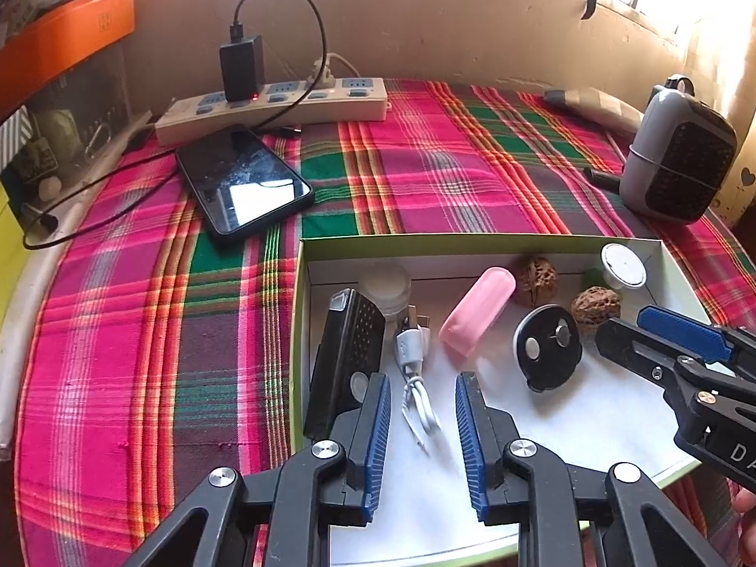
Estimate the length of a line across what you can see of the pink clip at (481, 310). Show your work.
Physical size ≈ 1.8 cm
Edge pixels: (463, 297), (494, 320)
Apparent size = √((494 - 463)² + (320 - 297)²) = 39 px
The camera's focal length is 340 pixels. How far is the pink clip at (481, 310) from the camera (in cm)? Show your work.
Depth = focal length × physical size / apparent size = 340 × 1.8 / 39 = 15.7 cm
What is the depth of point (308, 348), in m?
0.15
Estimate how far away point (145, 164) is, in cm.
24.4
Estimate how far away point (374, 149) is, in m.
0.27
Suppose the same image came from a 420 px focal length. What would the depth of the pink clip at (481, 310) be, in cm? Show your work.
Depth = focal length × physical size / apparent size = 420 × 1.8 / 39 = 19.4 cm
